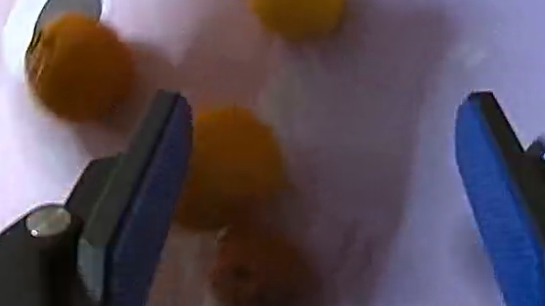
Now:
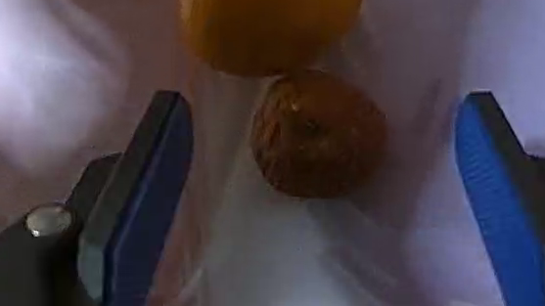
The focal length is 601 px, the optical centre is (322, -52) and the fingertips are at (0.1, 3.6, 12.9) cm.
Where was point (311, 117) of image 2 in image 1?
[246, 266]
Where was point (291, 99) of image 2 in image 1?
[234, 251]
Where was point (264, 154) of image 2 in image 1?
[218, 290]
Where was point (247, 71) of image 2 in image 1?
[203, 226]
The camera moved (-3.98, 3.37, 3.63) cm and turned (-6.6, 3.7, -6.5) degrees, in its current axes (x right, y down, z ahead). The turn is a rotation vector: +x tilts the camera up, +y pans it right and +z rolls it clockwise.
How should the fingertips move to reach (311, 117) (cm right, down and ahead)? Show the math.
In image 1: (246, 266)
Lens distortion: too large to triangulate
Estimated depth ≈ 12.7 cm
Right of the camera = (x − centre x) × depth / focal length = (311 − 322) × 12.7 / 601 = -0.2 cm
Down from the camera = (y − centre y) × depth / focal length = (117 − (-52)) × 12.7 / 601 = 3.6 cm
From the fingertips = (right, down, depth) − fingertips = (-0.2, 3.6, 12.7) − (0.1, 3.6, 12.9) = (-0.3, 0.0, -0.2) cm
Between the fingers? yes
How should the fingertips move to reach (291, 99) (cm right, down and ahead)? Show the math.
In image 1: (234, 251)
Lens distortion: too large to triangulate
Estimated depth ≈ 12.9 cm
Right of the camera = (x − centre x) × depth / focal length = (291 − 322) × 12.9 / 601 = -0.7 cm
Down from the camera = (y − centre y) × depth / focal length = (99 − (-52)) × 12.9 / 601 = 3.2 cm
From the fingertips = (right, down, depth) − fingertips = (-0.7, 3.2, 12.9) − (0.1, 3.6, 12.9) = (-0.8, -0.4, 0.0) cm
Between the fingers? yes
